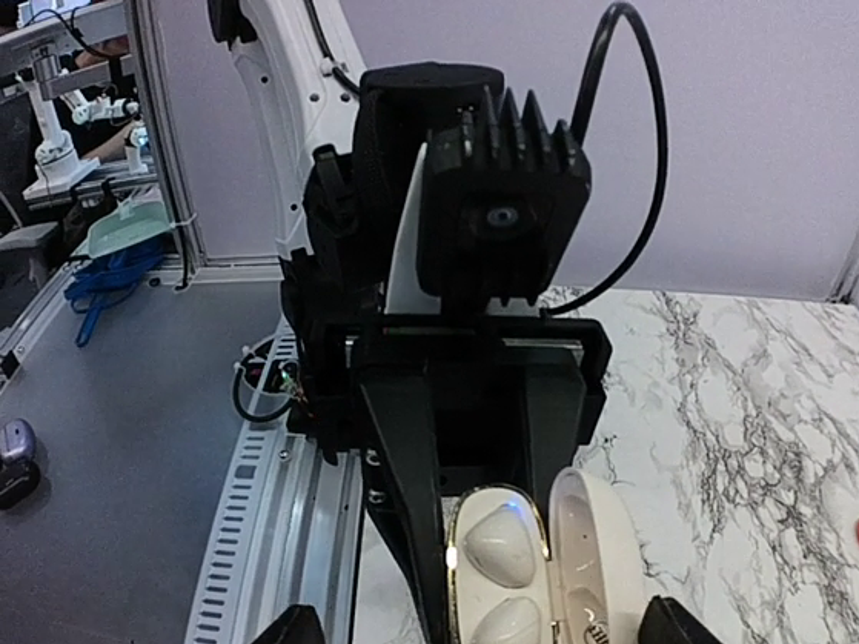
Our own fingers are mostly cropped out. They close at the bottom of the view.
With respect to the gripper tips, the lateral displacement of the charging case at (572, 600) is 2 cm right.
